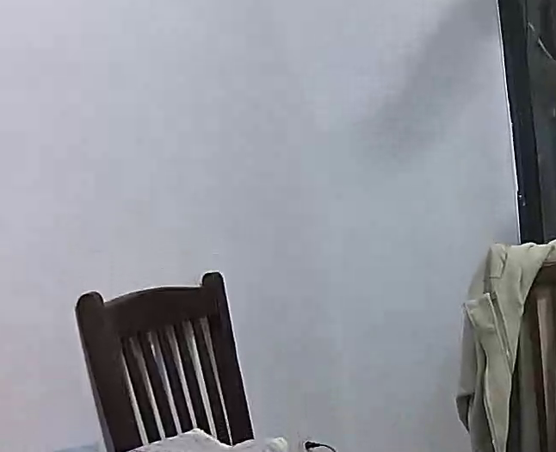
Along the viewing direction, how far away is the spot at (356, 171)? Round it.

Somewhere near 2.0 m.

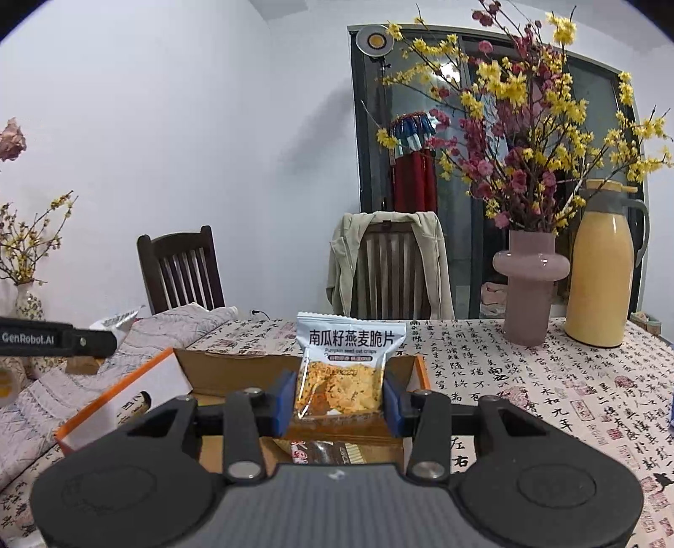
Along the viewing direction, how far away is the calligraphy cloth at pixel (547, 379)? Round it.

Somewhere near 0.4 m.

